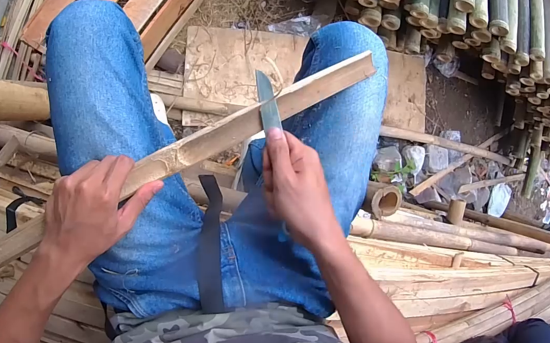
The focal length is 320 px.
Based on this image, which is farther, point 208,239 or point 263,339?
point 208,239

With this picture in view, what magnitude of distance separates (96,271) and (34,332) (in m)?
0.117

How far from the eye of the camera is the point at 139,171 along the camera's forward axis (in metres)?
0.299

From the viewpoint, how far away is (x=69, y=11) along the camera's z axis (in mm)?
258

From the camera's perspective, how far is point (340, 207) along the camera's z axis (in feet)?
1.272

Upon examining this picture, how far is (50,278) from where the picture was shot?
244mm

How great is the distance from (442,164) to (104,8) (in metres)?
1.614

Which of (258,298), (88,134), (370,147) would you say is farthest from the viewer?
(370,147)

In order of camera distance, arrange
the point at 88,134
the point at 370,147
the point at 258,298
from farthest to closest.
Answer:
the point at 370,147, the point at 258,298, the point at 88,134

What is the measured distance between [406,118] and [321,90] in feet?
4.076

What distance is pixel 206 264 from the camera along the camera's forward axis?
0.342 metres

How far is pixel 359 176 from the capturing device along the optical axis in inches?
15.42

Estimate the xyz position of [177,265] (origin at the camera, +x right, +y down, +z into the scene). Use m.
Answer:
(-0.116, 0.116, 0.364)

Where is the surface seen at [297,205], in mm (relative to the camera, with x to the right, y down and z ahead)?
(21, 32, 302)

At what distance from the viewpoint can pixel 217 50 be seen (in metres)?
1.174

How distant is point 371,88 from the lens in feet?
1.230

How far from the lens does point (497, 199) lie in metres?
1.689

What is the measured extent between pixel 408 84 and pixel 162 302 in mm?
1453

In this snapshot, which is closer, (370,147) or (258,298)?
(258,298)

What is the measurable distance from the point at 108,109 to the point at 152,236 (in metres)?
0.149

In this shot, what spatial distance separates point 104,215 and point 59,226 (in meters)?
0.051

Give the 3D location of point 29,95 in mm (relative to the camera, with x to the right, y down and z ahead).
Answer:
(-523, -154, 525)

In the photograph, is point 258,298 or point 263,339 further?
point 258,298
